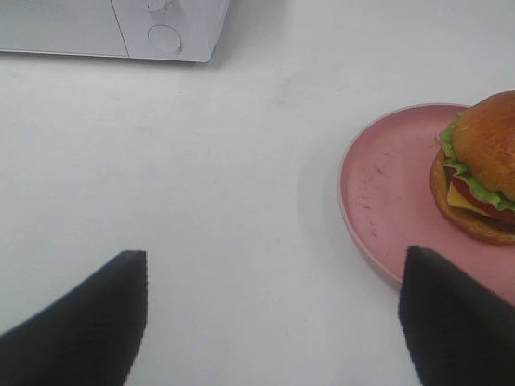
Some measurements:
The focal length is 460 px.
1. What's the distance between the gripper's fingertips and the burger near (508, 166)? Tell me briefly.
26.5 cm in a straight line.
